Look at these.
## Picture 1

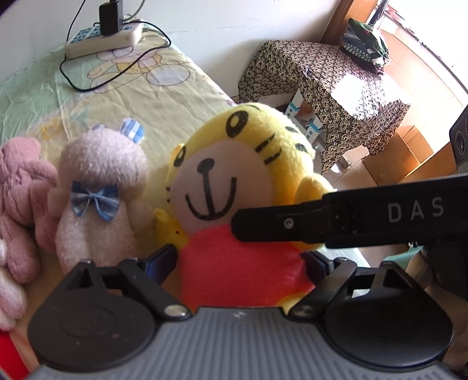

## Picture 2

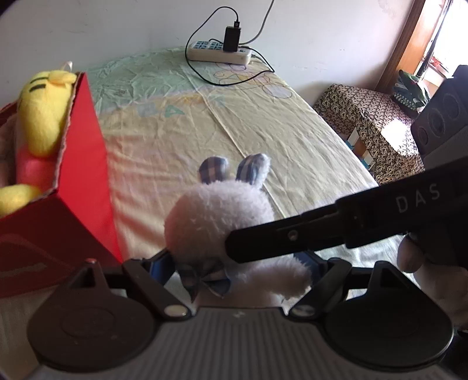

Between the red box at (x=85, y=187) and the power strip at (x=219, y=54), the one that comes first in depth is the red box.
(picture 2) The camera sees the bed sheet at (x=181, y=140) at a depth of 303mm.
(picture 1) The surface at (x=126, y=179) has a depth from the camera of 140mm.
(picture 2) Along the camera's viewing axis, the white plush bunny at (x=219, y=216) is 116mm out.
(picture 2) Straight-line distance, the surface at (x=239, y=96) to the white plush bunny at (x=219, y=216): 345mm.
